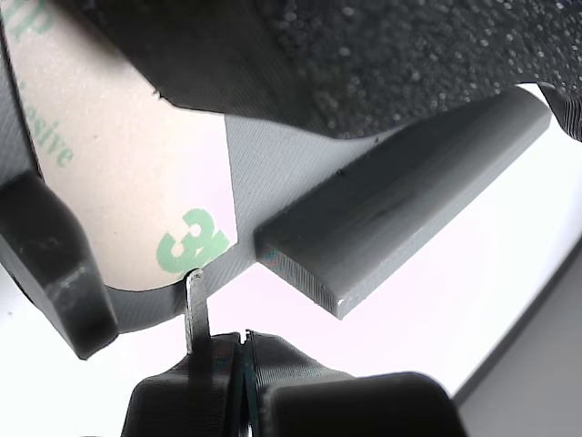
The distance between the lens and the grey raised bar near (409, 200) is 12.4 cm.
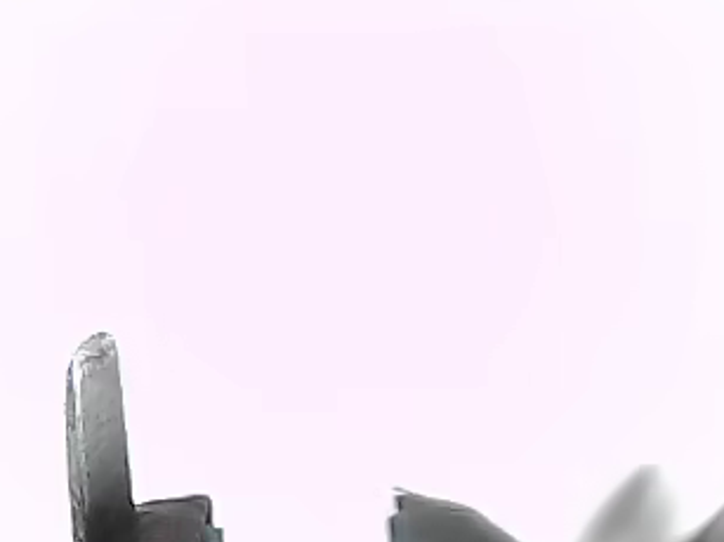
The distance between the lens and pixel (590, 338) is 38.4 cm.
